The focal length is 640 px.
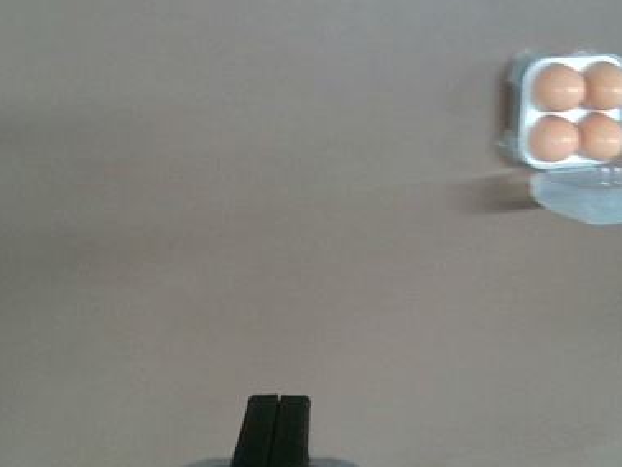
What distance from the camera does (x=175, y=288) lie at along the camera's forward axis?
56.9 cm

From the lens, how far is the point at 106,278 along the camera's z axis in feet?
1.815

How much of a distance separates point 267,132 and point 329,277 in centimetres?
14.9

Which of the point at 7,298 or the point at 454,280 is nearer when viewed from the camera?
the point at 7,298

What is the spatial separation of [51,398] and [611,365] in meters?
0.575

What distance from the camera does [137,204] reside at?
537mm

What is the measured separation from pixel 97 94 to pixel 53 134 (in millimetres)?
47

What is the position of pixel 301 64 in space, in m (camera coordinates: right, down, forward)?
(-0.008, -0.141, 0.526)

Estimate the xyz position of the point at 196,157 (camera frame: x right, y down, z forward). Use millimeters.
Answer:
(-96, -65, 534)

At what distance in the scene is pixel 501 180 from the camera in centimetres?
60.0

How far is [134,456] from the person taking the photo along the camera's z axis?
0.619 metres

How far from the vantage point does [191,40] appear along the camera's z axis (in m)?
0.501

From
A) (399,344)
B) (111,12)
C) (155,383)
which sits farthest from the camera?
(399,344)

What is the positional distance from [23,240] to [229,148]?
0.185 metres

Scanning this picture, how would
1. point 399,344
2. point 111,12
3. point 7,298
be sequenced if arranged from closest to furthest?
point 111,12 → point 7,298 → point 399,344

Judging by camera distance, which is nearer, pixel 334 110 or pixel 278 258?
pixel 334 110

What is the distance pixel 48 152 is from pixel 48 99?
0.139ft

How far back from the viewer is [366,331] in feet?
2.051

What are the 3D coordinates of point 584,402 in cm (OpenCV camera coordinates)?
(30.4, 18.6, 71.4)

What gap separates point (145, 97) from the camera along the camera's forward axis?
1.671ft

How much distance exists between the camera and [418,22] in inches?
21.00

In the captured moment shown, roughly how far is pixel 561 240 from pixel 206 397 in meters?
0.380
